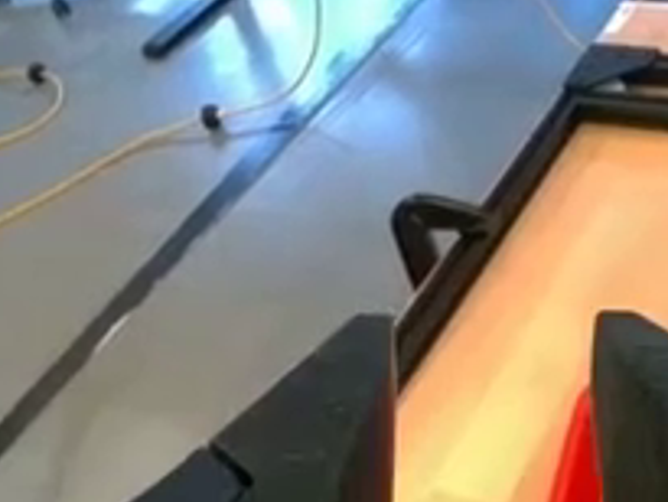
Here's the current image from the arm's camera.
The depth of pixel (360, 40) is 111 in.
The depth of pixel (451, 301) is 28 in.
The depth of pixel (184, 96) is 113 in.
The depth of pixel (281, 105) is 106 in.
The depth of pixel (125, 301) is 89 in.
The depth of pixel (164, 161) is 104 in.
